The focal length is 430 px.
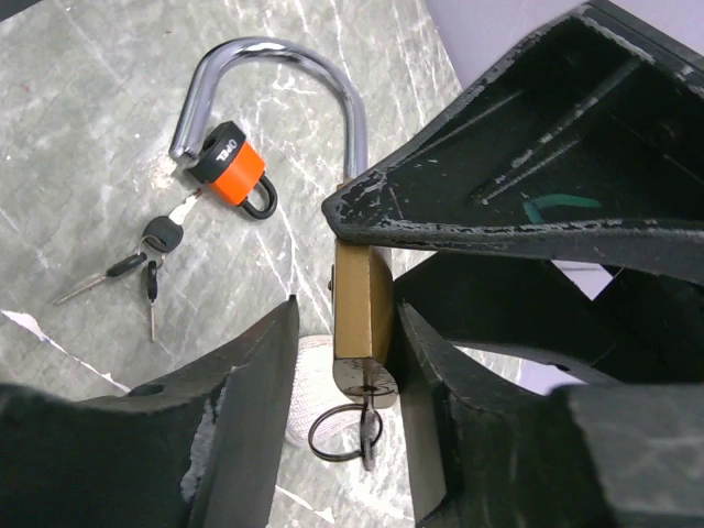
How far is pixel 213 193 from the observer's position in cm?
31.4

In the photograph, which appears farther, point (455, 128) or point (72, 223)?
point (72, 223)

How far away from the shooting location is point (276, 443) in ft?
0.368

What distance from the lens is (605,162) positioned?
0.337 ft

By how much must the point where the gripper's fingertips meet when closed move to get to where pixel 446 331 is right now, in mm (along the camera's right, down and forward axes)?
(38, 8, 13)

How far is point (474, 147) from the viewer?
0.110 metres

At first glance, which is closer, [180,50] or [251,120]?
[180,50]

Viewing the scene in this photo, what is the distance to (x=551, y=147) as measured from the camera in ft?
0.339

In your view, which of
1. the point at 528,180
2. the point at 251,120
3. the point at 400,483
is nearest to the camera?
the point at 528,180

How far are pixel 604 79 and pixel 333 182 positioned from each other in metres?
0.310

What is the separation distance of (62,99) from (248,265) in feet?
0.513

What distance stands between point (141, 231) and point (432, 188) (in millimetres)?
233

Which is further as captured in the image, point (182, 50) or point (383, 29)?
point (383, 29)

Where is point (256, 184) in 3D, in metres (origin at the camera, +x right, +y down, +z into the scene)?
(-0.081, -0.061, 0.339)

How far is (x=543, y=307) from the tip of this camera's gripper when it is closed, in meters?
0.076

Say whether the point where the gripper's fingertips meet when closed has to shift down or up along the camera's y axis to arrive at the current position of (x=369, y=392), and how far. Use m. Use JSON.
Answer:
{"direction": "down", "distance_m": 0.019}

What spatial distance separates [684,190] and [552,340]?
0.248ft

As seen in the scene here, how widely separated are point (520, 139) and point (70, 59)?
10.44 inches

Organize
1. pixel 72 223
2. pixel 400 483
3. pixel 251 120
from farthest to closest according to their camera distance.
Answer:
pixel 400 483, pixel 251 120, pixel 72 223

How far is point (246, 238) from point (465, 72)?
15.47 inches

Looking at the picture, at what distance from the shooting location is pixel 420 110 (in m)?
0.500

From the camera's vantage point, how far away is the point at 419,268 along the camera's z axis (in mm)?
175

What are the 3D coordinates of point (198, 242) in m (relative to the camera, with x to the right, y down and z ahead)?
(-0.114, -0.013, 0.305)

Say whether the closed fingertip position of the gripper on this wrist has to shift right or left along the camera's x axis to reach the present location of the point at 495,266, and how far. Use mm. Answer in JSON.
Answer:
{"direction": "right", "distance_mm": 59}

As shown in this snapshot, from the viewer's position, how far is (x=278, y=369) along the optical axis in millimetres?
113

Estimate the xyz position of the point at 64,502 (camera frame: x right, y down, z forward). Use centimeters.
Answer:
(-2.7, 2.2, 3.9)

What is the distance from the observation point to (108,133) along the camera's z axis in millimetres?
263
